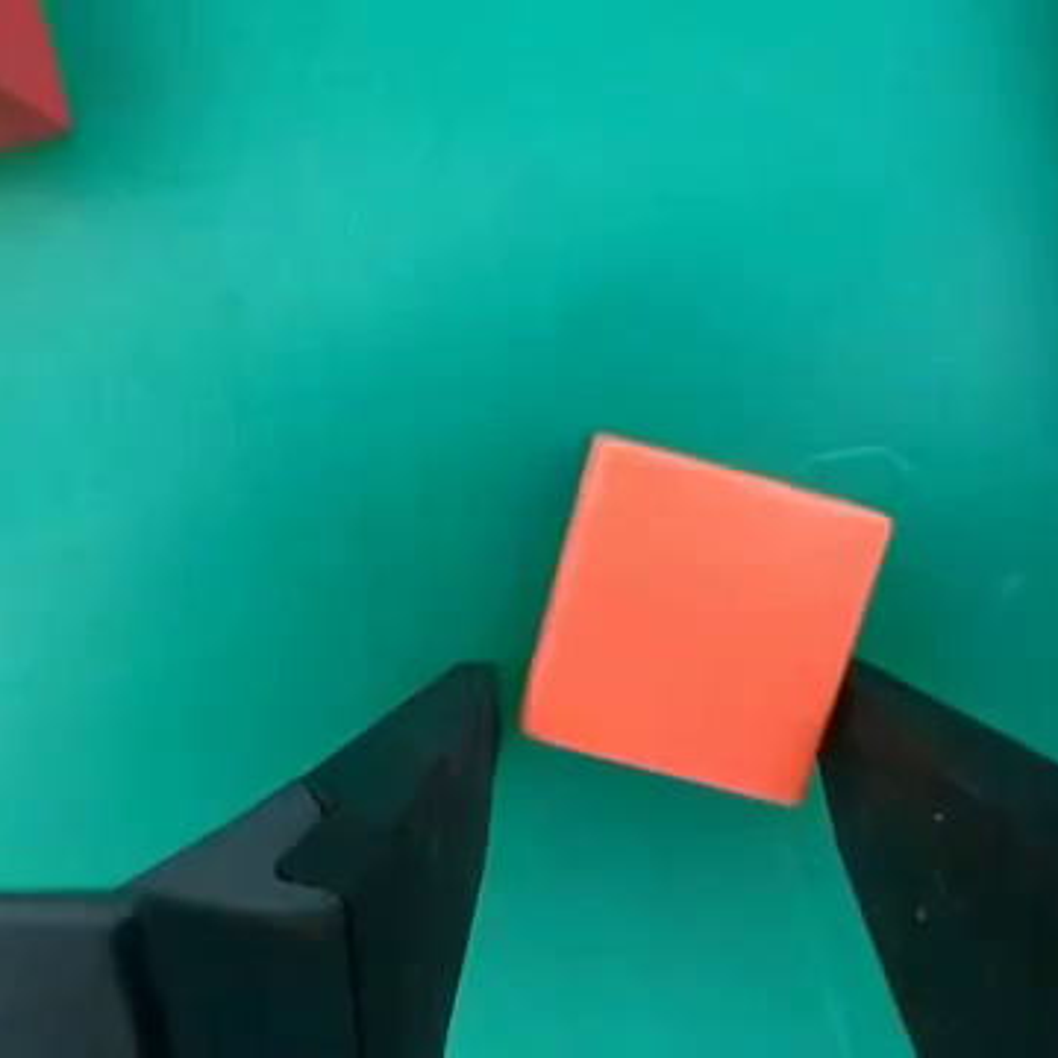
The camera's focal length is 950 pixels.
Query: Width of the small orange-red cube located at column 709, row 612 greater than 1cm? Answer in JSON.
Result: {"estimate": true}
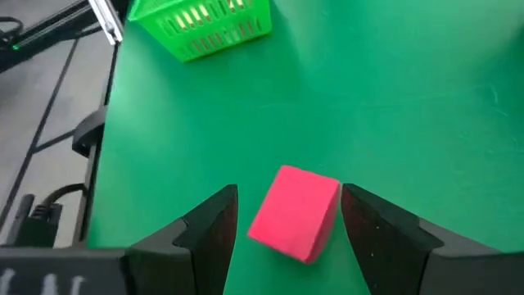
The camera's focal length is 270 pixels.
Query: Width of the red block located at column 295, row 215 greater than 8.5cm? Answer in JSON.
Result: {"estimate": false}
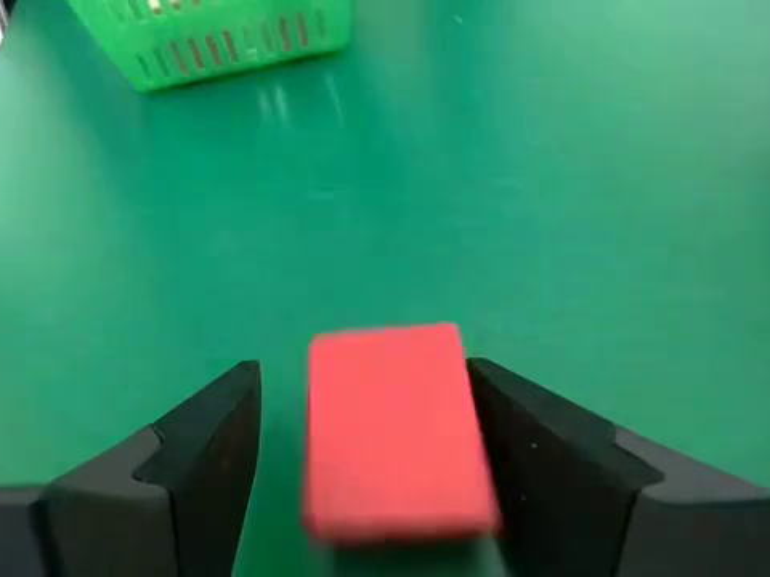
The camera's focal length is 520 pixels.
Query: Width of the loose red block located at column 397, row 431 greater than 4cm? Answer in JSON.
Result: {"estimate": false}
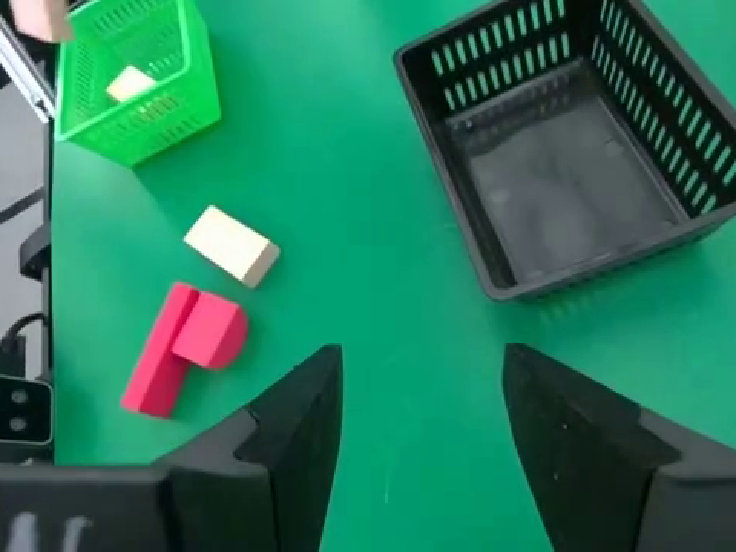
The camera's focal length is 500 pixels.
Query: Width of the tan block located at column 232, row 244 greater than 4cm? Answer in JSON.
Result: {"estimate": false}
